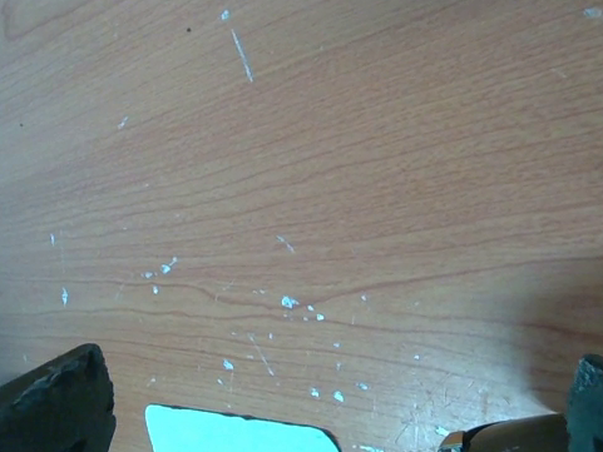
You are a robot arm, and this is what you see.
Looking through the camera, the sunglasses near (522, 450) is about 5in away.
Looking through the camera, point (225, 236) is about 9in away.
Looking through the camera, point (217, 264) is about 9in away.
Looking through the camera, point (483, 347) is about 6in away.
